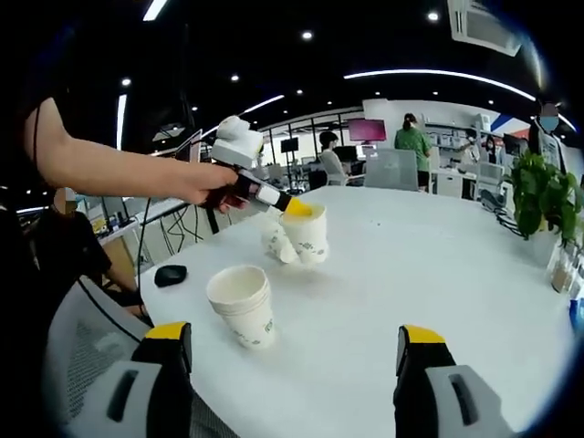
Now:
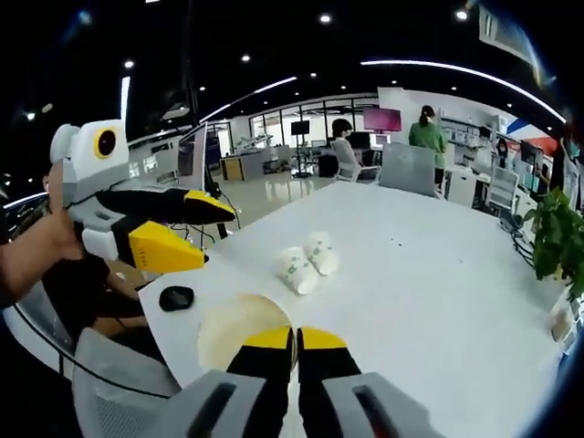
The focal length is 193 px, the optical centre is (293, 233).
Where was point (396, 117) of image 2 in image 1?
[380, 126]
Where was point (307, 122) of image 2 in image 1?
[295, 139]
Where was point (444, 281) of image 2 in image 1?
[425, 246]
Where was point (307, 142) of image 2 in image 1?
[298, 160]
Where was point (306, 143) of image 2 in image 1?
[296, 161]
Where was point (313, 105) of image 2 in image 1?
[301, 123]
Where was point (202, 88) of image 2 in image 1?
[194, 109]
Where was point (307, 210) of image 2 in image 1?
hidden
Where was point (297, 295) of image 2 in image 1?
[281, 264]
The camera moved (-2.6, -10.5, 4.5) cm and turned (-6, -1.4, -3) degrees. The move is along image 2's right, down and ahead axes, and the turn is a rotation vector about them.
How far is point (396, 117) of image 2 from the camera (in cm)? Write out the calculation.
In image 1: (380, 126)
Lens distortion: too large to triangulate
Depth ~ 218.9 cm
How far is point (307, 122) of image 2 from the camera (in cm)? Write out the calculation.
In image 1: (295, 139)
Lens distortion: too large to triangulate
Depth ~ 382.5 cm
